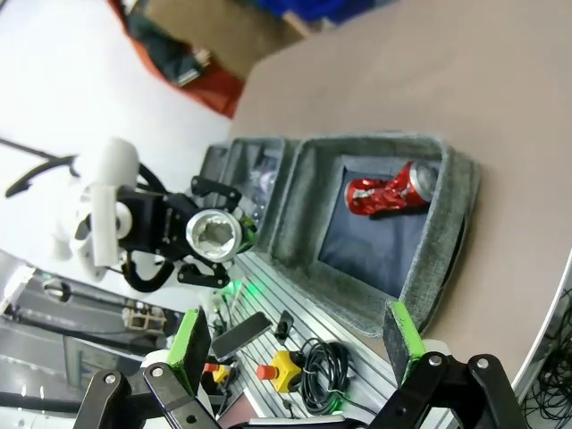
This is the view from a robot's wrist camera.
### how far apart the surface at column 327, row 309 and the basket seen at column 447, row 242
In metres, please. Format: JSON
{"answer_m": 0.162}

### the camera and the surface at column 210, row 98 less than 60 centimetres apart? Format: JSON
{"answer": false}

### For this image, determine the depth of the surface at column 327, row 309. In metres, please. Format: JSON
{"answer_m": 0.381}

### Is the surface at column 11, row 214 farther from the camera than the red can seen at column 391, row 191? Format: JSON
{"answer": true}

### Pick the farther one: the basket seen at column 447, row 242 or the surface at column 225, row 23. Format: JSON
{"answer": "surface at column 225, row 23"}

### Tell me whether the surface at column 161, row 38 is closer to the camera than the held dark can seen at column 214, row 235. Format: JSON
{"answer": false}

